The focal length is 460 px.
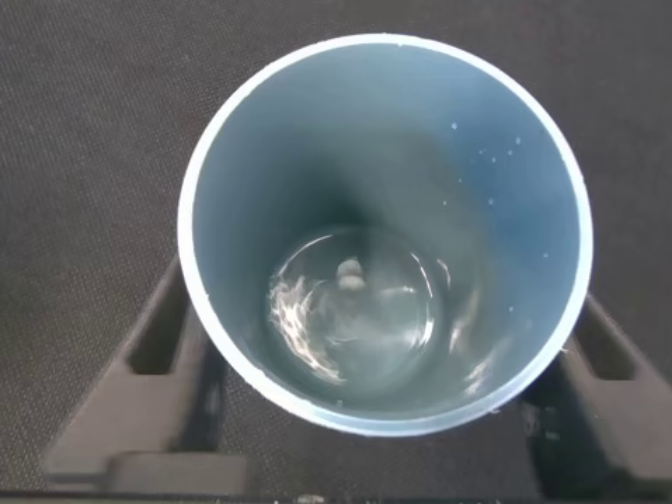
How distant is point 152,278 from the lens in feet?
1.819

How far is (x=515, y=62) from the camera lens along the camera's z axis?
654 mm

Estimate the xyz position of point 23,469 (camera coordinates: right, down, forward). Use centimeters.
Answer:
(-33.7, 23.4, 47.9)

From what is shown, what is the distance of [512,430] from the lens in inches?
21.34

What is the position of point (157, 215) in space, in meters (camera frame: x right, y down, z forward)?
(-0.226, -0.046, 0.576)

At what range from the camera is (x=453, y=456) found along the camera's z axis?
1.715 ft

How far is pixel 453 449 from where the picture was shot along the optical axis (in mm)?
524

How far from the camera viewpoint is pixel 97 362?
520 mm

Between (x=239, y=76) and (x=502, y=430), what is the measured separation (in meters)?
0.581

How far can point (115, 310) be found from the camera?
538mm

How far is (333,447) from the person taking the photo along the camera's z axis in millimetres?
507
